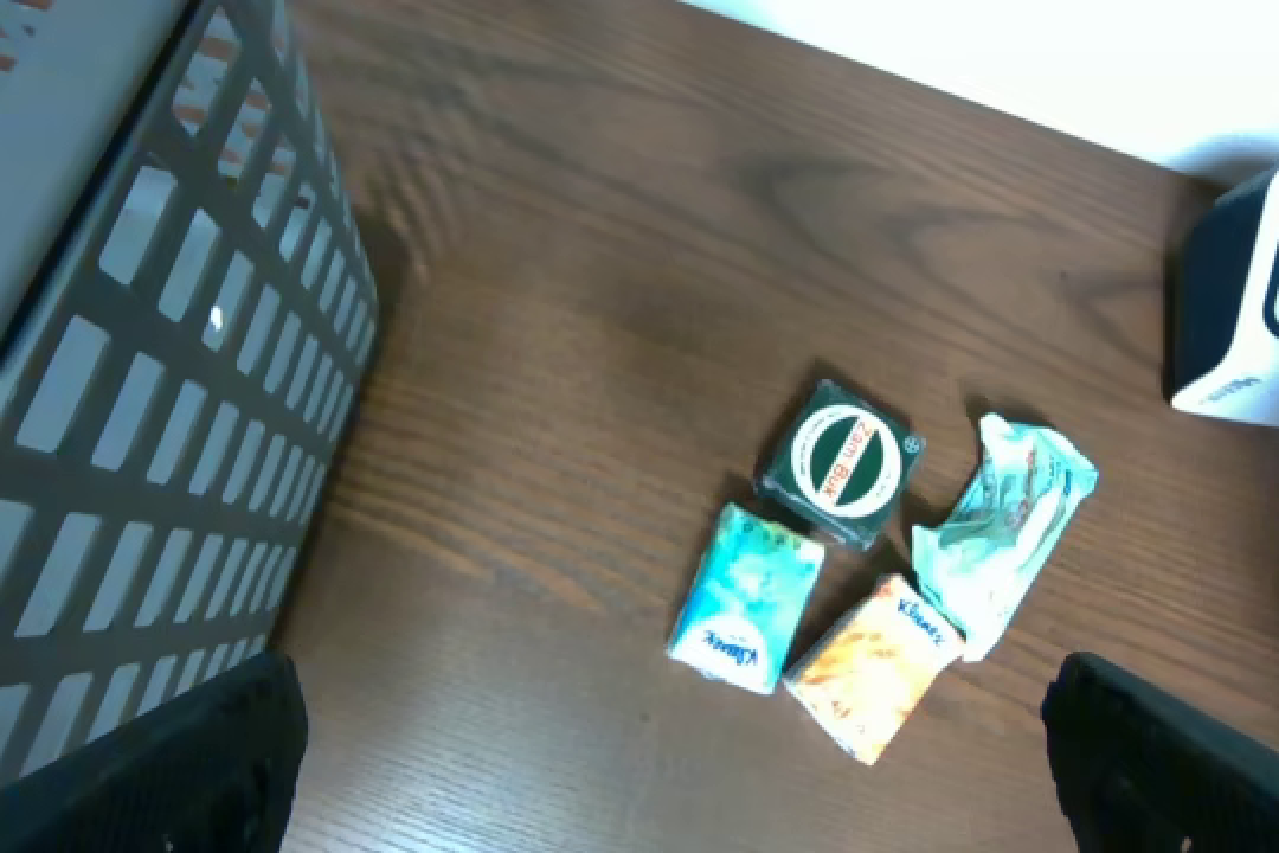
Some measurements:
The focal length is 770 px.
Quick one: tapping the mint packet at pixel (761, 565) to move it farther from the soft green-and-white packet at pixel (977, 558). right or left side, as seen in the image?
right
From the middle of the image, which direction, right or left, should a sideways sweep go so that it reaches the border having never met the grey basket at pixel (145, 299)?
right
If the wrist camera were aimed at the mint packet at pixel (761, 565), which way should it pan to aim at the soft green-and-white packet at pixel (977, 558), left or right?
right
